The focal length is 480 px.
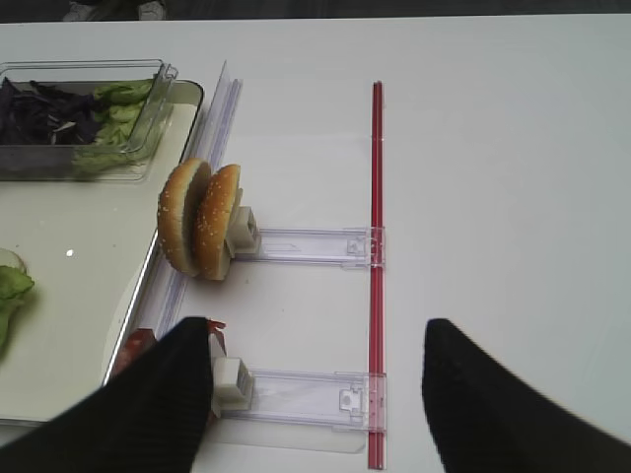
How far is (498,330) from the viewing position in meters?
0.361

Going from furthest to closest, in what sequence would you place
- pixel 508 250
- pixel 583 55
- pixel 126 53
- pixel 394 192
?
pixel 126 53, pixel 583 55, pixel 394 192, pixel 508 250

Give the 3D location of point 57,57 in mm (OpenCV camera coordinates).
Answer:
(-331, -209, 617)

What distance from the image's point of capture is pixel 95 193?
1.536ft

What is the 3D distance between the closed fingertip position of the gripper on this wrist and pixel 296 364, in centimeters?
24.5

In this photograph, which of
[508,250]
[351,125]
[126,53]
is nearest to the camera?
[508,250]

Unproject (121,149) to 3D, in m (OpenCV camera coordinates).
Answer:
(-0.179, -0.066, 0.441)

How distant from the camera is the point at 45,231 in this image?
1.454 feet

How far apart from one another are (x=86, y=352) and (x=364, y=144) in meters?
0.311

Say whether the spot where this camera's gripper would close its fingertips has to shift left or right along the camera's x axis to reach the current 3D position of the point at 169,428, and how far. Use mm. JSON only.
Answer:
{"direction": "left", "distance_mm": 28}

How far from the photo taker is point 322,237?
42.2cm

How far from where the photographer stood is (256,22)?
2.120 ft

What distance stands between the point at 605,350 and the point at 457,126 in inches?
9.93

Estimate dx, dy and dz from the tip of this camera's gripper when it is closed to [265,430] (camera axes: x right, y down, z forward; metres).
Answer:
(-0.035, 0.108, 0.207)

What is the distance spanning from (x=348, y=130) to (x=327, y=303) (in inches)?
8.05

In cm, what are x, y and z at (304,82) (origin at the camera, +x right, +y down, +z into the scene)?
(-1.6, -16.2, 56.1)

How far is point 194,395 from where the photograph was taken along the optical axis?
0.344 feet

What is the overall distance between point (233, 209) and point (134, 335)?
10.9 centimetres

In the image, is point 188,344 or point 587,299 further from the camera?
point 587,299

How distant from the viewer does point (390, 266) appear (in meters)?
0.401

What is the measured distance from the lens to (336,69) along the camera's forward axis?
22.58 inches

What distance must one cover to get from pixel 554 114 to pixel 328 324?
1.089ft

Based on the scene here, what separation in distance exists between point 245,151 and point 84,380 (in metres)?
0.254

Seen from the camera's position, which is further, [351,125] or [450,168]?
[351,125]

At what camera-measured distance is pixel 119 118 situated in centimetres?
50.1

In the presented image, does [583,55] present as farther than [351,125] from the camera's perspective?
Yes

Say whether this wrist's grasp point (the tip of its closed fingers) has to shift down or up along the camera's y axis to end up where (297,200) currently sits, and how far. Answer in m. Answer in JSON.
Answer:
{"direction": "up", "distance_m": 0.053}
